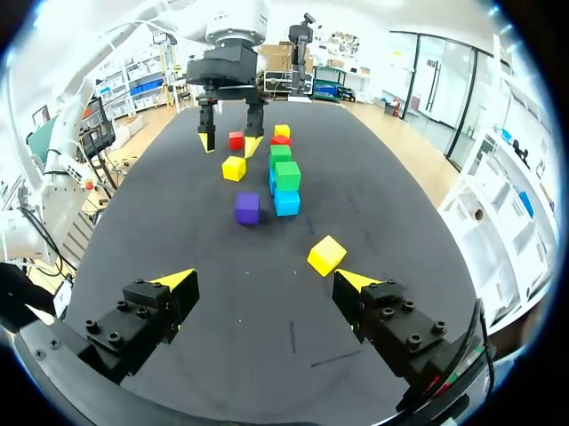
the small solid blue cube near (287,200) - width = 35 millimeters.
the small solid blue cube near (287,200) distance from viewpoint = 250 millimeters.
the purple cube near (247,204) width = 32 millimeters.
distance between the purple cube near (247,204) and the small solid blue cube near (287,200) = 53 millimeters.
